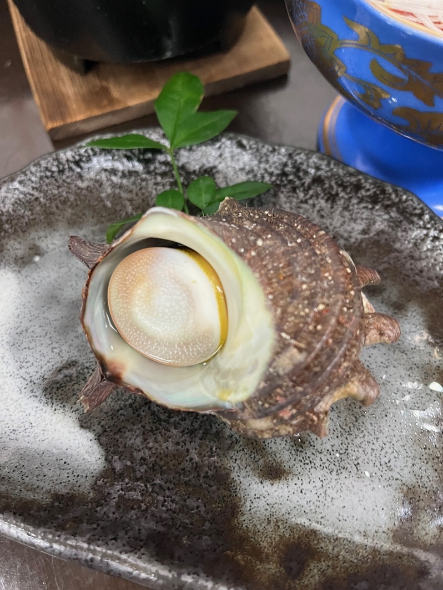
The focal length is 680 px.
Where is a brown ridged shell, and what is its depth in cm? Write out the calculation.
Pixel: (298, 321)
Edge pixels: (235, 201), (325, 432)
Size in pixels = sqrt((325 - 235)^2 + (432 - 201)^2) = 248 px
Actual size: about 6.8 cm
Distance = focal length * actual size / size in pixels = 680 * 6.8 / 248 = 18.6 cm
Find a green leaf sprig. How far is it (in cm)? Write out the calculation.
Pixel: (184, 136)
Edge pixels: (175, 74), (187, 212)
Size in pixels = sqrt((187 - 175)^2 + (212 - 74)^2) = 139 px
Actual size: about 4.8 cm
Distance = focal length * actual size / size in pixels = 680 * 4.8 / 139 = 23.5 cm
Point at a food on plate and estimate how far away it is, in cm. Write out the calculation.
Pixel: (232, 319)
Edge pixels: (83, 293), (395, 340)
Size in pixels = sqrt((395 - 83)^2 + (340 - 293)^2) = 316 px
Actual size: about 9.0 cm
Distance = focal length * actual size / size in pixels = 680 * 9.0 / 316 = 19.4 cm
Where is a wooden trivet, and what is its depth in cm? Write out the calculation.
Pixel: (138, 80)
Edge pixels: (34, 92), (287, 56)
Size in pixels = sqrt((287 - 34)^2 + (92 - 56)^2) = 256 px
Actual size: about 11.6 cm
Distance = focal length * actual size / size in pixels = 680 * 11.6 / 256 = 30.8 cm
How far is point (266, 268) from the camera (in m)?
0.181
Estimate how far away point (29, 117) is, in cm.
31.6
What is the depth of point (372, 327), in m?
0.200
